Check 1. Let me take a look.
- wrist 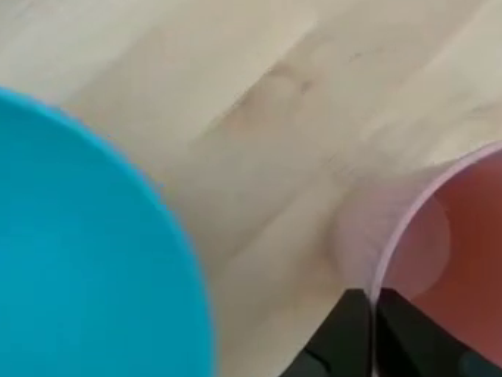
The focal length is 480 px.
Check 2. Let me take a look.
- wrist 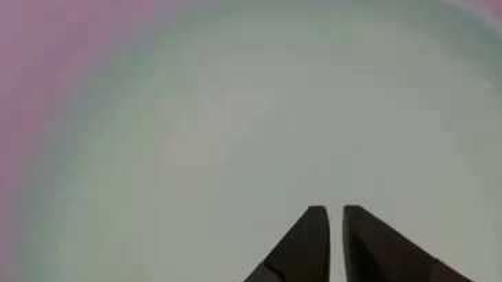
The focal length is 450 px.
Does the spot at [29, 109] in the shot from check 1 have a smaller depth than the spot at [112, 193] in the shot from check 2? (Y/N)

Y

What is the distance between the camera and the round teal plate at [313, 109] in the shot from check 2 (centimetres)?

~22.4 centimetres

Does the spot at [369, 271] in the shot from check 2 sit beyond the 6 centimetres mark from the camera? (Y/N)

Y

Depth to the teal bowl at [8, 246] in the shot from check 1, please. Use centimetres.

~21.4 centimetres

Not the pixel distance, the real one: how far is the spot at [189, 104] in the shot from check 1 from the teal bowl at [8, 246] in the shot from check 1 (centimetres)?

~9.7 centimetres

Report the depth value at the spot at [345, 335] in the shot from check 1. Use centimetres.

~7.8 centimetres

